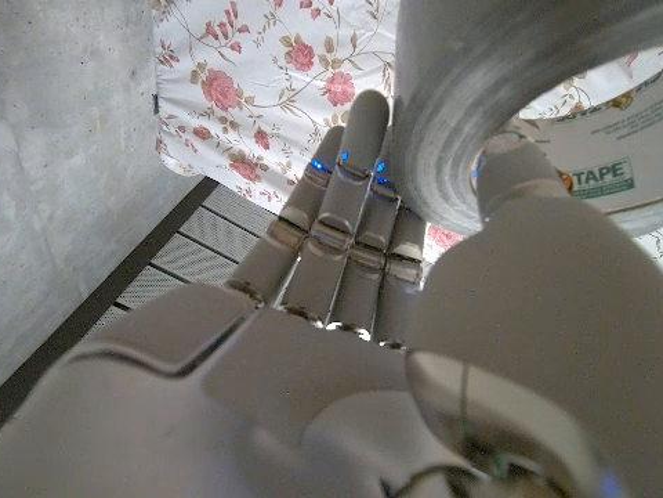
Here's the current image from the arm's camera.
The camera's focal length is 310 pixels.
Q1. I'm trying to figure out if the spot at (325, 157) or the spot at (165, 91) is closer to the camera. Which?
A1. The spot at (325, 157)

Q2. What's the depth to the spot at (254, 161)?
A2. 70.2 centimetres

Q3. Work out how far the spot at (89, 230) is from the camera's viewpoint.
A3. 82.9 centimetres

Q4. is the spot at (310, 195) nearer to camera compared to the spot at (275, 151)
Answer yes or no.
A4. Yes

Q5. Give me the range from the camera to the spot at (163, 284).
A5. 114.5 centimetres

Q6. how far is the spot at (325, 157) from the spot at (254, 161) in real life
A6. 61.9 centimetres

